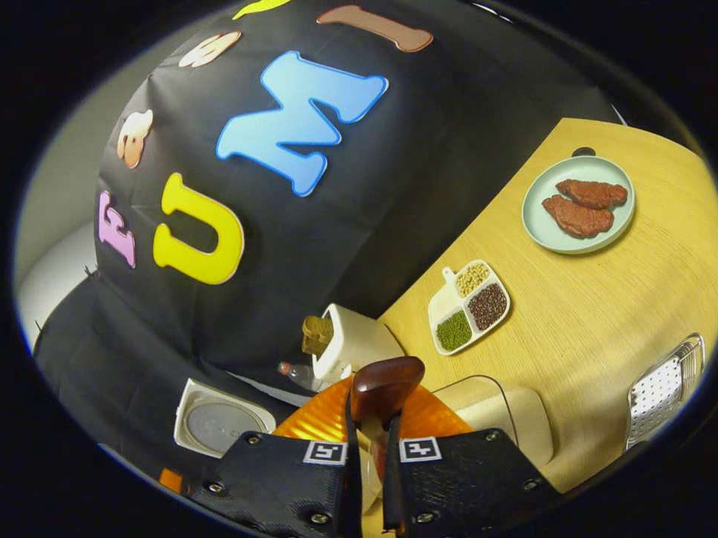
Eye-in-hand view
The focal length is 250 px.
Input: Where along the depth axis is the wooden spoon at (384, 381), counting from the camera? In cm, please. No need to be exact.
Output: Roughly 8 centimetres
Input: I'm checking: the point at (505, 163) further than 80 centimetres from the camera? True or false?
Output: False
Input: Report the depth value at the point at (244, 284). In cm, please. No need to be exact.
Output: Roughly 64 centimetres
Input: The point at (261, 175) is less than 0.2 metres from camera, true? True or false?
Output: False
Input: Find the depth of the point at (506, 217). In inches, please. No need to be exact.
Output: Roughly 15 inches
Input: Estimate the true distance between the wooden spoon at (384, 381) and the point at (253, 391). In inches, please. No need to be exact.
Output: Roughly 37 inches
